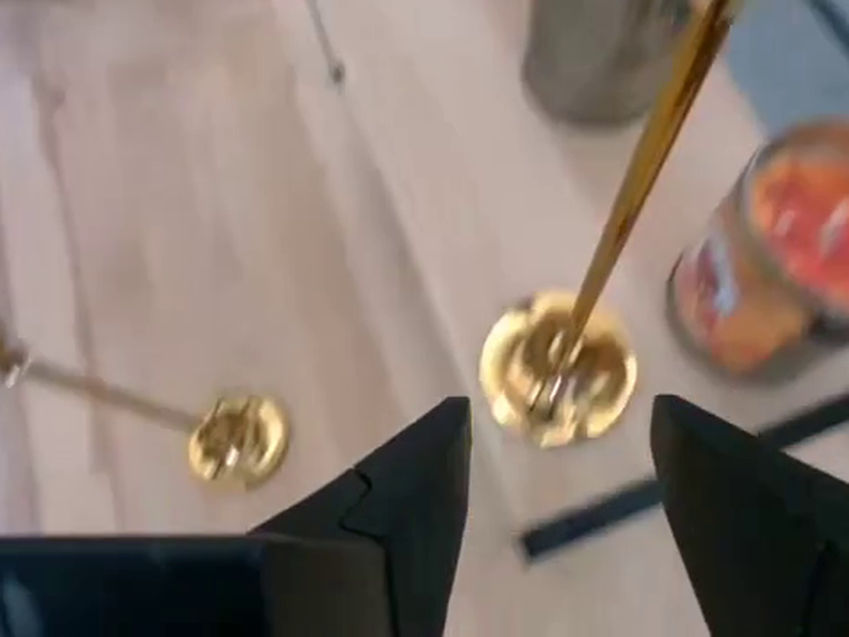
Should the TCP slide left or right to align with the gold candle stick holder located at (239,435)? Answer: left
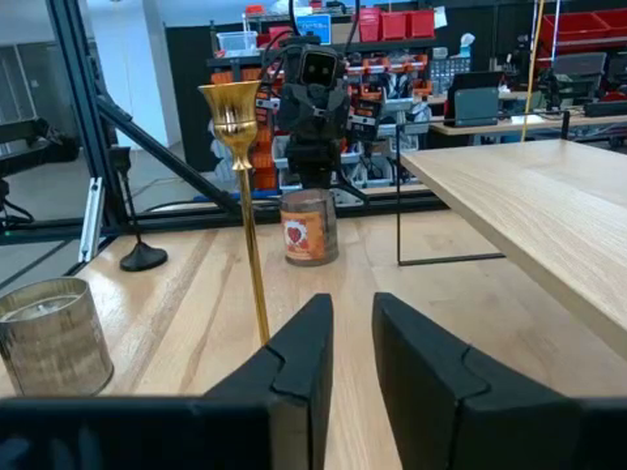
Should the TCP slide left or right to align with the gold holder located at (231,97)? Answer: left
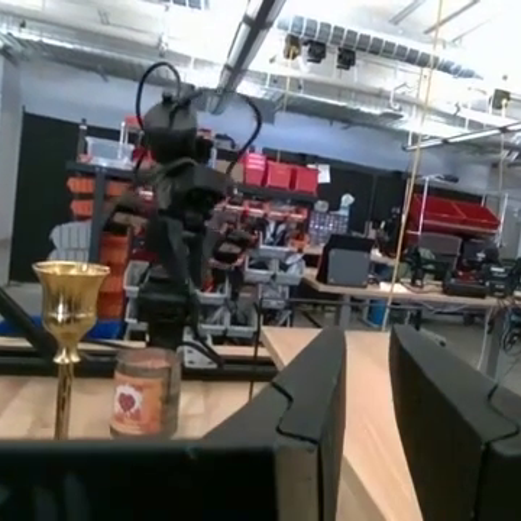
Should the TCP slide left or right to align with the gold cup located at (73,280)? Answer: left
